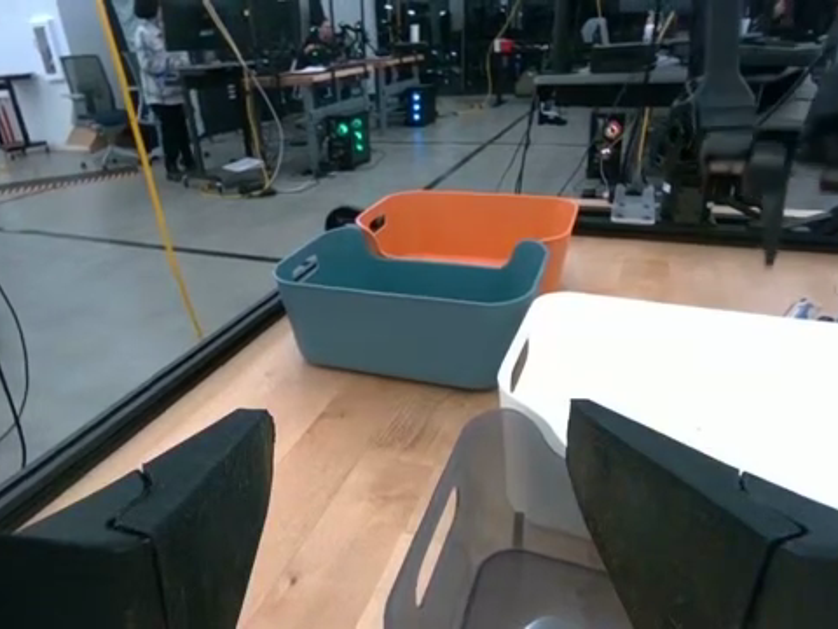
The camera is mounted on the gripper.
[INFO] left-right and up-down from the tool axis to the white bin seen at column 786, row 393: right: 241 mm / down: 100 mm
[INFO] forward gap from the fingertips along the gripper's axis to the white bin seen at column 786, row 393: 204 mm
